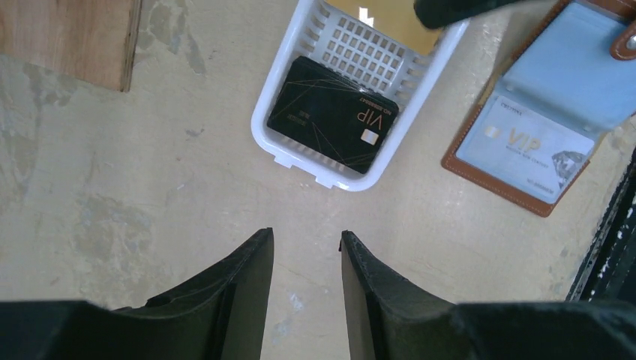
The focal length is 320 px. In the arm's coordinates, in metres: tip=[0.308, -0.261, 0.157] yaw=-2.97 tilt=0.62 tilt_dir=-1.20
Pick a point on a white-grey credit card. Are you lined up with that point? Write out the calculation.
White-grey credit card: at (520, 146)
Spot straight below the gripper: (330, 183)
Gap right in the image ≈ 0.150 m
Gap up in the image ≈ 0.027 m
Image right, in the arm's axes = (cos(yaw), sin(yaw)) = (cos(-2.97), sin(-2.97)) = (-0.985, -0.171)
Image up, in the arm's axes = (-sin(yaw), cos(yaw)) = (0.171, -0.985)
Move = gap right × image right + gap up × image up = 0.150 × (-0.985, -0.171) + 0.027 × (0.171, -0.985) = (-0.143, -0.052) m
Goal = tip + move = (0.308, -0.261) + (-0.143, -0.052) = (0.165, -0.313) m
Length of the move = √((-0.143)² + (-0.052)²) = 0.152 m
Lined up (within 0.02 m)? 0.152 ≥ 0.02, so no
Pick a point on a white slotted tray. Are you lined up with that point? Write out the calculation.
White slotted tray: at (328, 37)
Spot straight below the gripper: (330, 183)
Gap right in the image ≈ -0.007 m
Gap up in the image ≈ 0.111 m
Image right, in the arm's axes = (cos(yaw), sin(yaw)) = (cos(-2.97), sin(-2.97)) = (-0.985, -0.171)
Image up, in the arm's axes = (-sin(yaw), cos(yaw)) = (0.171, -0.985)
Move = gap right × image right + gap up × image up = -0.007 × (-0.985, -0.171) + 0.111 × (0.171, -0.985) = (0.026, -0.108) m
Goal = tip + move = (0.308, -0.261) + (0.026, -0.108) = (0.334, -0.369) m
Length of the move = √(0.026² + (-0.108)²) = 0.111 m
Lined up (within 0.02 m)? 0.111 ≥ 0.02, so no
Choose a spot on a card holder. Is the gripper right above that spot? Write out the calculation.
Card holder: at (557, 97)
Spot straight below the gripper: (330, 183)
Gap right in the image ≈ 0.169 m
Gap up in the image ≈ 0.065 m
Image right, in the arm's axes = (cos(yaw), sin(yaw)) = (cos(-2.97), sin(-2.97)) = (-0.985, -0.171)
Image up, in the arm's axes = (-sin(yaw), cos(yaw)) = (0.171, -0.985)
Move = gap right × image right + gap up × image up = 0.169 × (-0.985, -0.171) + 0.065 × (0.171, -0.985) = (-0.155, -0.093) m
Goal = tip + move = (0.308, -0.261) + (-0.155, -0.093) = (0.153, -0.354) m
Length of the move = √((-0.155)² + (-0.093)²) = 0.181 m
Lined up (within 0.02 m)? 0.181 ≥ 0.02, so no
